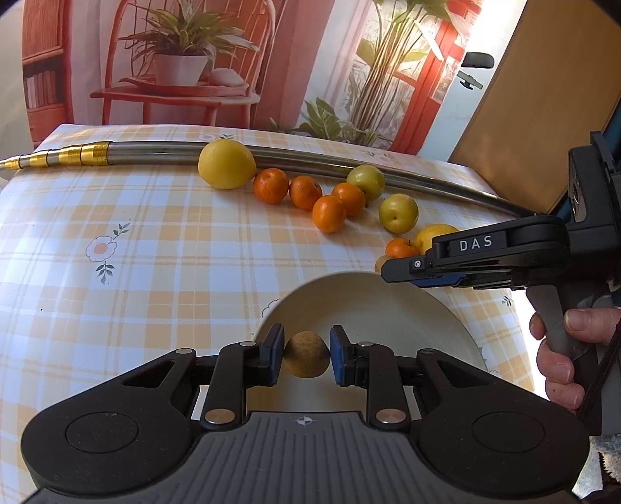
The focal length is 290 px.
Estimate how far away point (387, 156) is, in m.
0.492
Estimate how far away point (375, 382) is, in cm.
7.6
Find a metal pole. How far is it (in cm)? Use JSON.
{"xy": [311, 155], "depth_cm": 35.0}
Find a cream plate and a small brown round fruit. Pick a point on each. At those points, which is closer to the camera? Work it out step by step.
Cream plate: at (373, 302), depth ≈ 23.9 cm
Small brown round fruit: at (307, 355), depth ≈ 13.5 cm
Comparison: 13.5 < 23.9
Answer: small brown round fruit
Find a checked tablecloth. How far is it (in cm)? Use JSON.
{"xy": [155, 240], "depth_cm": 23.7}
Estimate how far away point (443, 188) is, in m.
0.418
